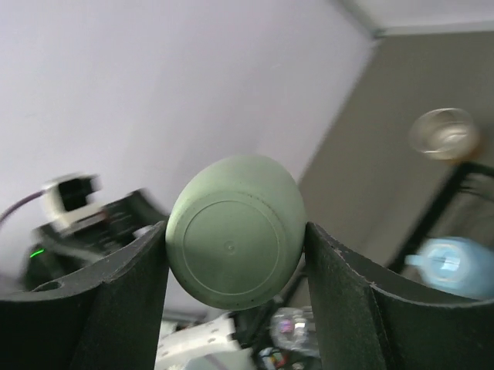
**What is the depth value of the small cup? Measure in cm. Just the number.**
52.1

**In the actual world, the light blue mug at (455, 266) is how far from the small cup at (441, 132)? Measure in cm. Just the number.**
26.7

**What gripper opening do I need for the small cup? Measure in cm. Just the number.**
8.3

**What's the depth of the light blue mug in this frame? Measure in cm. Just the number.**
35.6

